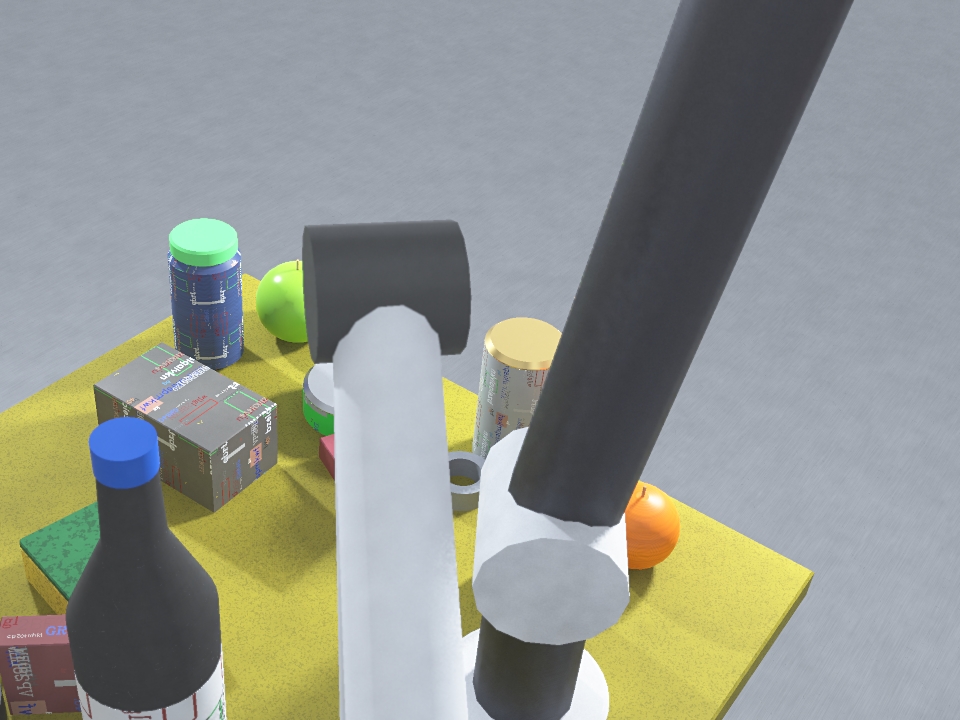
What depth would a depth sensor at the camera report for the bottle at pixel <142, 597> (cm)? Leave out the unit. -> 58.0
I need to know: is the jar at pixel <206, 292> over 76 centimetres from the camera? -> yes
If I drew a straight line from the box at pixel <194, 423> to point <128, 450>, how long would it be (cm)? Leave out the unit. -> 37.6
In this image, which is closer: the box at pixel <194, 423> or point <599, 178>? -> box at pixel <194, 423>
